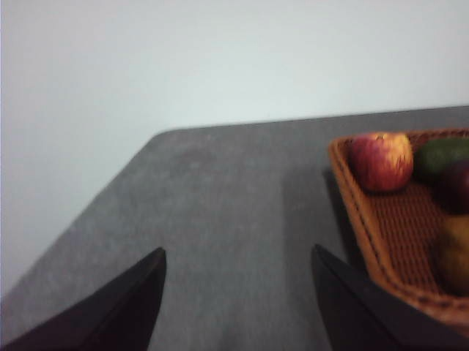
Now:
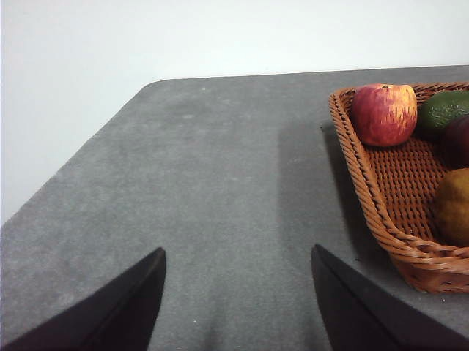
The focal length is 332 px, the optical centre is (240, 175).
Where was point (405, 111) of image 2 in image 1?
[401, 159]
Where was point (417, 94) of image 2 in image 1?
[412, 141]
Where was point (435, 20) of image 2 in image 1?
[426, 67]
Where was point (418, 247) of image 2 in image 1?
[419, 299]
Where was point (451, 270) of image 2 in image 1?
[451, 322]
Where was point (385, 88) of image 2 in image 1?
[380, 139]
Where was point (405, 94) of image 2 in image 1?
[400, 143]
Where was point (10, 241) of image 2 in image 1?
[25, 296]
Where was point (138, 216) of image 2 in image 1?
hidden
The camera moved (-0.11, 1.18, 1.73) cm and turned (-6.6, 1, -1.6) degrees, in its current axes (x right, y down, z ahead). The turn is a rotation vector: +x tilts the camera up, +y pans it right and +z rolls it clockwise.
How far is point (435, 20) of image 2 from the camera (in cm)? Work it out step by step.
Same point in image 1: (426, 67)
Lens distortion: small
Without the rotation = (426, 67) rotated by (6.6, -1, 1.6) degrees = (430, 30)
Parallax in y = 30 - 20 = 10 px
Pixels from centre = 30 - 175 = -145 px
Depth = (focal length * move down - pixels from centre * move ahead) / parallax = (332 * 1.18 - (-145) * 1.73) / 10 = (391.76 - (-250.85)) / 10 = 642.61 / 10 = 64.3 cm
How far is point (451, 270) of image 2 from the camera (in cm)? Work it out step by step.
Same point in image 1: (451, 322)
Lens distortion: small
Without the rotation = (451, 322) rotated by (6.6, -1, 1.6) degrees = (431, 282)
Parallax in x = 431 - 451 = -20 px
Pixels from centre = 431 - 240 = 191 px
Depth = (focal length * move right - pixels from centre * move ahead) / parallax = (332 * (-0.11) - 191 * 1.73) / (-20) = (-36.52 - 330.43) / (-20) = -366.95 / (-20) = 18.3 cm
